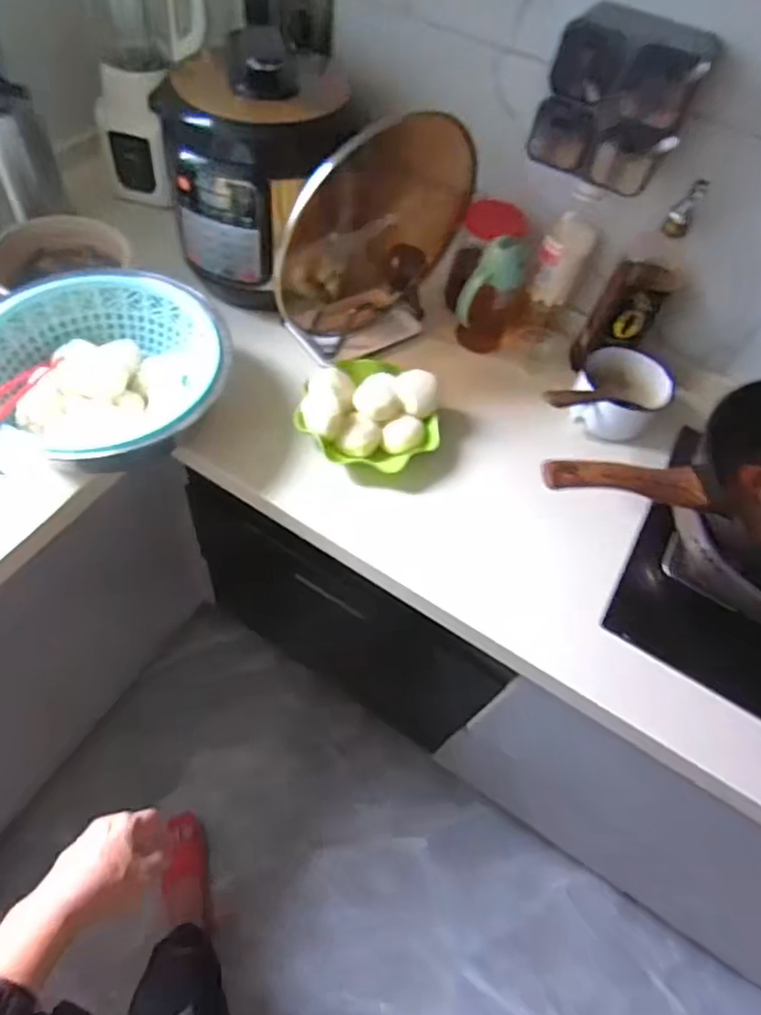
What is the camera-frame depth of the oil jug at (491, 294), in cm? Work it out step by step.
Opposite edges: (514, 237), (469, 349)
True span across the view ~ 19.4 cm
Apparent span = sqrt((514 - 469)**2 + (349 - 237)**2) = 121 px
Focal length ~ 590 px
Depth = focal length * true span / apparent span = 590 * 19.4 / 121 = 94.6 cm
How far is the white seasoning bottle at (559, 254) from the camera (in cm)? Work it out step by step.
Opposite edges: (581, 216), (536, 304)
True span across the view ~ 15.6 cm
Apparent span = sqrt((581 - 536)**2 + (304 - 216)**2) = 99 px
Depth = focal length * true span / apparent span = 590 * 15.6 / 99 = 93.0 cm
